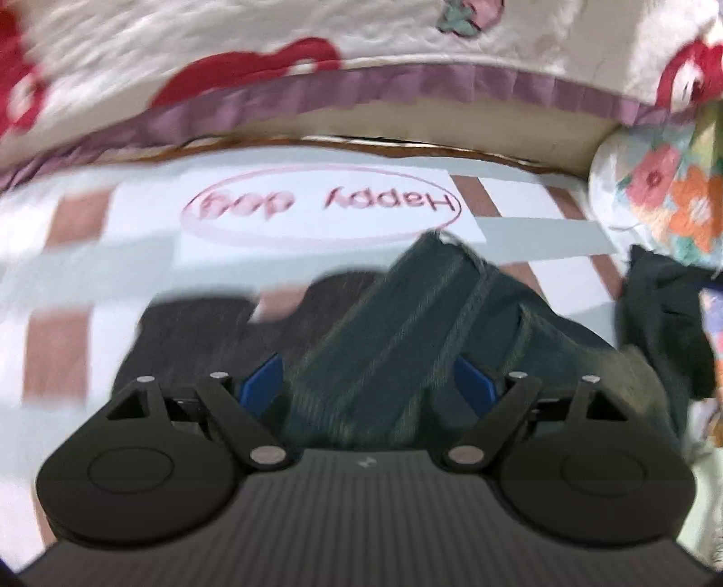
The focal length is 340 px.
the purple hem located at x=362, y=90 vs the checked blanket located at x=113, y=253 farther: the purple hem
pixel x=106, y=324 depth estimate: 192 mm
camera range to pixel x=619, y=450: 50 mm
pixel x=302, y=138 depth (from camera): 337 mm
